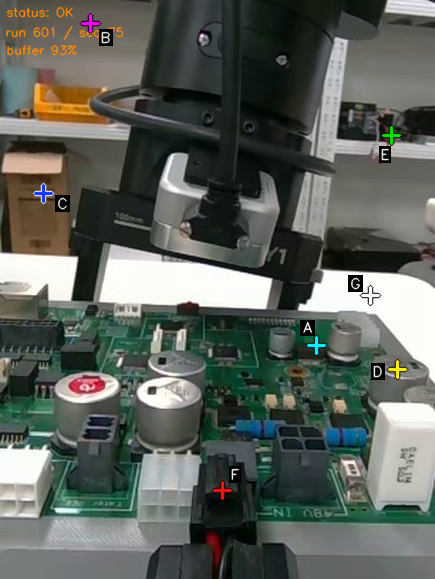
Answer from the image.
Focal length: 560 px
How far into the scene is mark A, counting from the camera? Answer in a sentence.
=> The range from the camera to mark A is 24.2 centimeters.
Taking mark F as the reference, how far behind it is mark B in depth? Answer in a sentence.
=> The depth of mark B exceeds that of mark F by 249.6 centimeters.
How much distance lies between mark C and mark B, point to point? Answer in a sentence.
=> From mark C to mark B it is 83.1 centimeters.
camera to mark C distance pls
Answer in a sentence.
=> From the lens, mark C is about 249.2 centimeters away.
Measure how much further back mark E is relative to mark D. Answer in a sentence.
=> The depth gap between mark D and the farther mark E is 245.7 centimeters.
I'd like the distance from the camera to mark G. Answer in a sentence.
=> Judging by eye, mark G is 81.1 centimeters from the camera.
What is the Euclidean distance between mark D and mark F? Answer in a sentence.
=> A string stretched from mark D to mark F would measure 8.9 centimeters.
